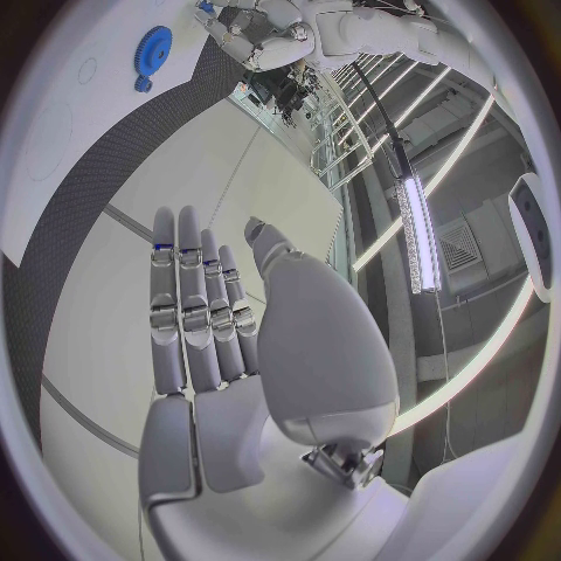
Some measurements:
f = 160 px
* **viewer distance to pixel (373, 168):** 2.07m
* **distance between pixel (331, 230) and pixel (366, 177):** 1.76m
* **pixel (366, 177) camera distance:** 2.15m
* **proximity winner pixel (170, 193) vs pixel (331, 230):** pixel (170, 193)
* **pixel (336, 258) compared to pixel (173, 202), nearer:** pixel (173, 202)
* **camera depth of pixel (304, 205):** 1.09m
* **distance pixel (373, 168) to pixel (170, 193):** 2.84m
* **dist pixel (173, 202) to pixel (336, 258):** 2.02m
